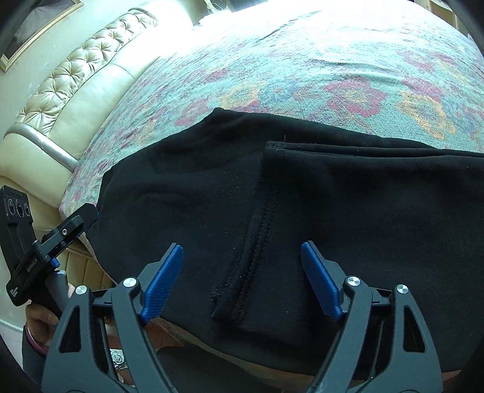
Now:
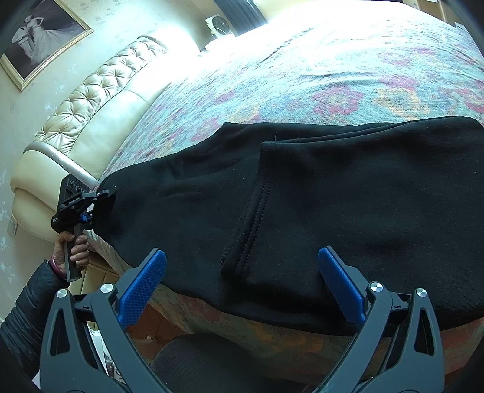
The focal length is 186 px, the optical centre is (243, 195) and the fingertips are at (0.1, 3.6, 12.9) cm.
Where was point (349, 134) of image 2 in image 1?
[377, 151]
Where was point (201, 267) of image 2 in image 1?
[185, 298]
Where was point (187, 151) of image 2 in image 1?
[170, 140]
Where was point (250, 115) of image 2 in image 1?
[246, 99]
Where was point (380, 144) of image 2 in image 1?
[415, 176]
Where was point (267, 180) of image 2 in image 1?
[271, 201]
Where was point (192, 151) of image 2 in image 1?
[175, 141]
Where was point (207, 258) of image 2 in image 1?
[193, 288]
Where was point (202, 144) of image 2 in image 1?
[188, 133]
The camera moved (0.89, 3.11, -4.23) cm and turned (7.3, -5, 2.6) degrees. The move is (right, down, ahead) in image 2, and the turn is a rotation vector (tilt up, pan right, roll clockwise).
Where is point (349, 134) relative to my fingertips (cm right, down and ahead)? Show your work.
Same point in image 1: (377, 151)
Lens distortion: too large to triangulate
Depth: about 14.0 cm
Right of the camera: about 9.5 cm
Down from the camera: about -5.5 cm
From the fingertips = (right, down, depth) - fingertips = (9.5, -5.5, 14.0) - (0.1, 3.6, 12.9) = (9.4, -9.1, 1.1) cm
Between the fingers? no
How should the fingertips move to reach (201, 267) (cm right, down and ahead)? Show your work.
Same point in image 1: (185, 298)
Lens distortion: too large to triangulate
Depth: about 16.5 cm
Right of the camera: about -4.0 cm
Down from the camera: about 6.9 cm
From the fingertips = (right, down, depth) - fingertips = (-4.0, 6.9, 16.5) - (0.1, 3.6, 12.9) = (-4.1, 3.3, 3.6) cm
Between the fingers? no
